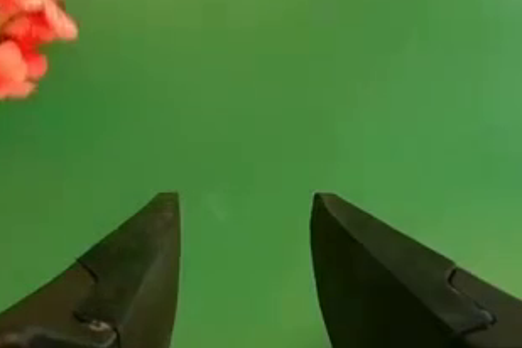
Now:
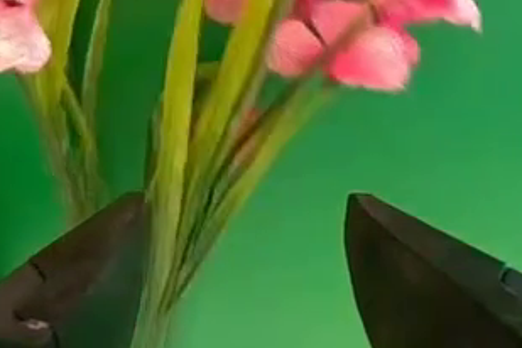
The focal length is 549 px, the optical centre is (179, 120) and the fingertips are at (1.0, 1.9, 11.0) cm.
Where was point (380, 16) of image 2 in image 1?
[2, 35]
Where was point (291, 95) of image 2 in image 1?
out of view
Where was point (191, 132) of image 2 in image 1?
out of view
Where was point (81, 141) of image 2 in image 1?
out of view
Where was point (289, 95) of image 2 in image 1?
out of view
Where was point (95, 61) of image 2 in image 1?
out of view
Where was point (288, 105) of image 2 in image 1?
out of view
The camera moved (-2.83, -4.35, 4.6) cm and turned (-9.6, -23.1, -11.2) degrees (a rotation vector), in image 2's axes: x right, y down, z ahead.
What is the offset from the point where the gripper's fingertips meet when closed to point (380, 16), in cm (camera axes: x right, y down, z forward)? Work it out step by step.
Match in image 1: (2, 35)
Lens distortion: small
Corrected for the turn = (2, 35) rotated by (9.6, 23.1, 11.2) degrees = (255, -70)
Parallax in x = 255 - 380 = -125 px
Pixels from centre = 255 - 179 = 76 px
Depth = (focal length * move right - pixels from centre * move ahead) / parallax = (549 * (-2.83) - 76 * 4.6) / (-125) = (-1553.67 - 349.6) / (-125) = -1903.27 / (-125) = 15.2 cm
Right of the camera = (x - centre x) * depth / focal length = (380 - 179) * 15.2 / 549 = 5.6 cm
Down from the camera = (y - centre y) * depth / focal length = (16 - 120) * 15.2 / 549 = -2.9 cm
Offset = (right, down, depth) - fingertips = (5.6, -2.9, 15.2) - (1.0, 1.9, 11.0) = (4.6, -4.8, 4.2) cm
Would the fingertips close on that exact spot? no
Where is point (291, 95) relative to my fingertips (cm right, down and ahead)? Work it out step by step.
Match in image 1: out of view, so can't triangulate
Depth by eye ~ 15.8 cm
Right of the camera = (x - centre x) * depth / focal length = (291 - 179) * 15.8 / 549 = 3.2 cm
Down from the camera = (y - centre y) * depth / focal length = (95 - 120) * 15.8 / 549 = -0.7 cm
Offset = (right, down, depth) - fingertips = (3.2, -0.7, 15.8) - (1.0, 1.9, 11.0) = (2.2, -2.6, 4.8) cm
Would the fingertips close on that exact spot? no
